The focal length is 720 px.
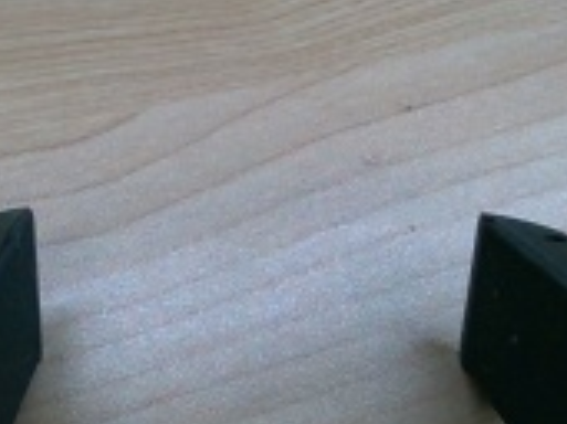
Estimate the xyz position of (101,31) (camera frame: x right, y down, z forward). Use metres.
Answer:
(-0.036, -0.035, 0.137)

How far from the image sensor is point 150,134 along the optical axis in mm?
126

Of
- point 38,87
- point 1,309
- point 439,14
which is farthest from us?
point 439,14

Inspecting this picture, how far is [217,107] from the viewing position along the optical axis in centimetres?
13.1

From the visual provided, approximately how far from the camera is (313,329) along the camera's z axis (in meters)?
0.112

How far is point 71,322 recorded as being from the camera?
0.352 ft

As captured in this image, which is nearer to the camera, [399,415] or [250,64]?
[399,415]

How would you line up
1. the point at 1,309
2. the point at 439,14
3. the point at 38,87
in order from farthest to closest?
the point at 439,14, the point at 38,87, the point at 1,309

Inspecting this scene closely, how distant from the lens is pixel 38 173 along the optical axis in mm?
119

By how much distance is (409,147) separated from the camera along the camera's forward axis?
13.1cm

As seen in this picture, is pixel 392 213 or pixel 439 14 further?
pixel 439 14

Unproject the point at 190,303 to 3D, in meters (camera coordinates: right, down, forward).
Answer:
(-0.015, 0.014, 0.112)

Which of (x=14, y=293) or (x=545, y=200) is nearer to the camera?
(x=14, y=293)

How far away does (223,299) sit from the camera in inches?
4.43

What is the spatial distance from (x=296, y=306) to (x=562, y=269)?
4.3 centimetres

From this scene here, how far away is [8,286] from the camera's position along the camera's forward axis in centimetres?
7.8

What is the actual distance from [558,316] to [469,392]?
0.114ft

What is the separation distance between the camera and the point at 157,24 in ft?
0.456

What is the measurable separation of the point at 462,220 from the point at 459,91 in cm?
2.8

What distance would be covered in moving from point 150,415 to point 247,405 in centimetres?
1.4

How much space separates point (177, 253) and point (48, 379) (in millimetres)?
28

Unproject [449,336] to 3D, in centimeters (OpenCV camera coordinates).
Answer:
(2.5, 1.9, 11.4)

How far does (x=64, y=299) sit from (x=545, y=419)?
68mm
